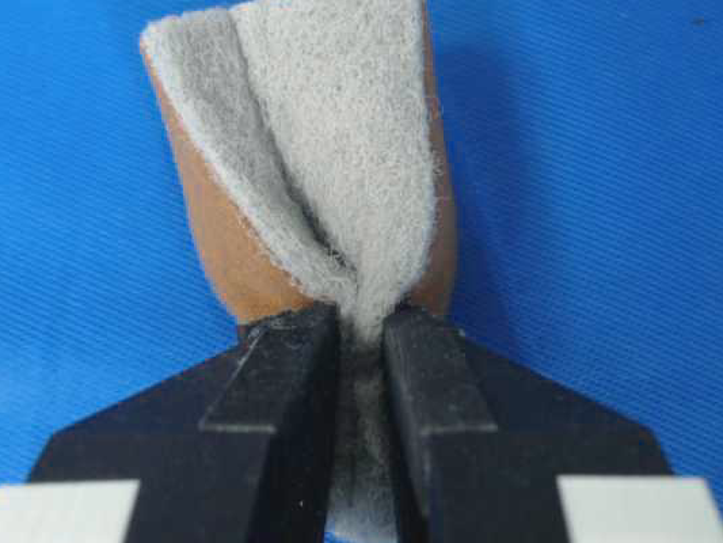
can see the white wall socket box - NO
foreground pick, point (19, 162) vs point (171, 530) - point (171, 530)
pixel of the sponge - (318, 148)
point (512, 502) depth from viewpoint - 7 cm
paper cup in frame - NO
